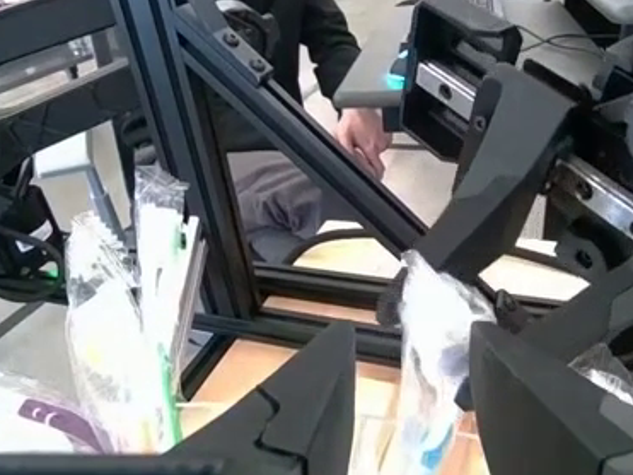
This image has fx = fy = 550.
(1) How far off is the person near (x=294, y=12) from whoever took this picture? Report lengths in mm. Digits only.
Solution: 1127
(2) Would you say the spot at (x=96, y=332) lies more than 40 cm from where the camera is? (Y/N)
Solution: N.
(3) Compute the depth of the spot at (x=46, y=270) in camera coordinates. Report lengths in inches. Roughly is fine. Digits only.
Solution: 21
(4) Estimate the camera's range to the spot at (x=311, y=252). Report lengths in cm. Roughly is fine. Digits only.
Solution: 52
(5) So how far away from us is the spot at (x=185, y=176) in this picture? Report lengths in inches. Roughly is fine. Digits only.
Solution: 14
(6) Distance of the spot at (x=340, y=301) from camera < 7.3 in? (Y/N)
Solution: N.
